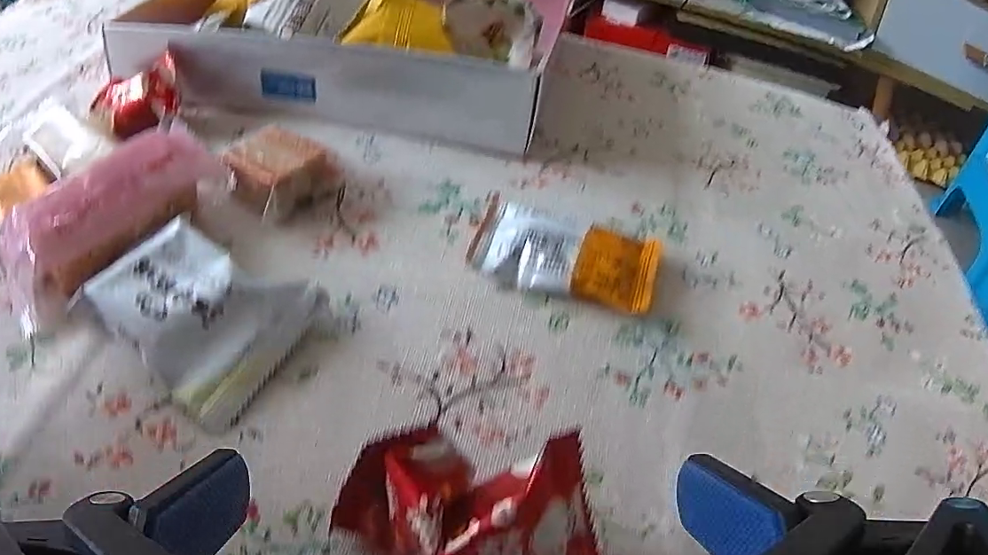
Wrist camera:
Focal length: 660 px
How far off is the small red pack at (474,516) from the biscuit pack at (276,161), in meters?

That's roughly 0.173 meters.

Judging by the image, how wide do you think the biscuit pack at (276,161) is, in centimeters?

4.2 centimeters

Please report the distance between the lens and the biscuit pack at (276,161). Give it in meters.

It's 0.258 meters away.

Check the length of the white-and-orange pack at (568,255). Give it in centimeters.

Best guess, 7.6 centimeters.

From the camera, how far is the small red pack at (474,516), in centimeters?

14.8 centimeters from the camera.

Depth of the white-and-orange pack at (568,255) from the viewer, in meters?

That's 0.249 meters.

